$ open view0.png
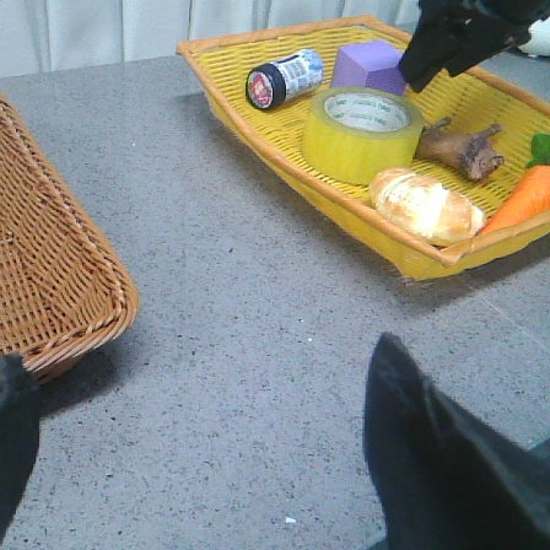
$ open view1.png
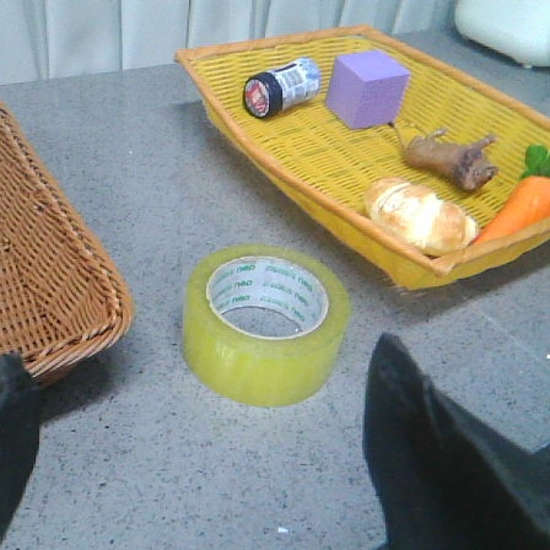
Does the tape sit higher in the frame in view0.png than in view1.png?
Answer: yes
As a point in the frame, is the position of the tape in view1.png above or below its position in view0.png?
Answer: below
